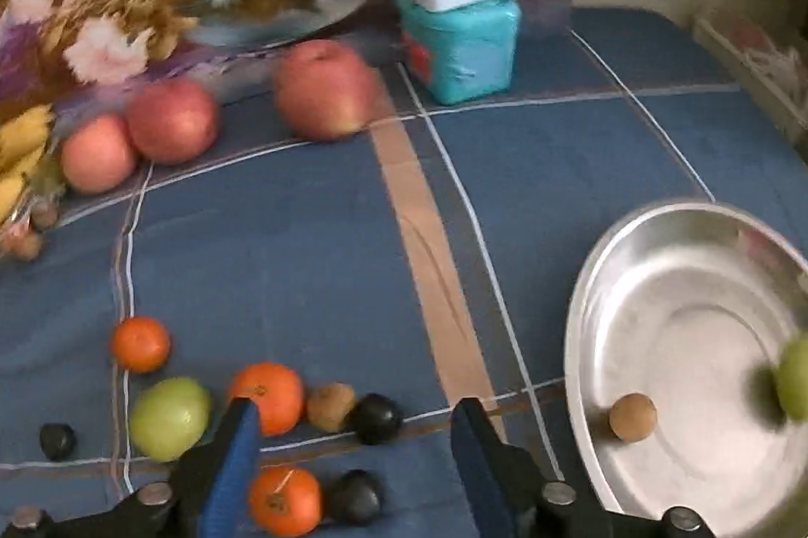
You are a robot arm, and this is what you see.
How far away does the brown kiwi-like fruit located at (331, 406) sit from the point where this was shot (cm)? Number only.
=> 22
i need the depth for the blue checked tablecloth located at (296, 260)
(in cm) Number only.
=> 28
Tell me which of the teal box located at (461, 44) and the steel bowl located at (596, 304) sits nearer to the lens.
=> steel bowl
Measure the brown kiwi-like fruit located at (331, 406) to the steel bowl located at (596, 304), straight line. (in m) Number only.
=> 0.15
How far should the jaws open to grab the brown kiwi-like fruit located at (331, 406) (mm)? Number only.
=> 24
